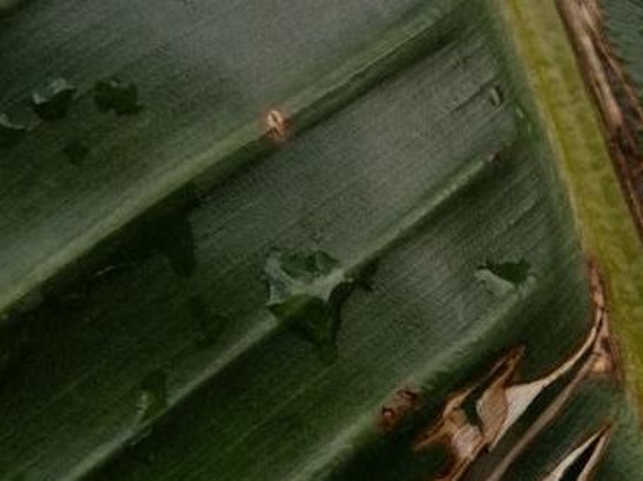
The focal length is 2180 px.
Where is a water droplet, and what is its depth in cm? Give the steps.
Position in the image: (311, 294)
Opposite edges: (271, 250), (339, 323)
Size in pixels = sqrt((339 - 271)^2 + (323 - 250)^2) = 100 px
Physical size: about 2.3 cm
Depth = focal length * physical size / size in pixels = 2180 * 2.3 / 100 = 50.1 cm
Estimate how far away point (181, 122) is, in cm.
50.1
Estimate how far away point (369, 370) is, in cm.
50.7
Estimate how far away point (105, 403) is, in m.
0.490
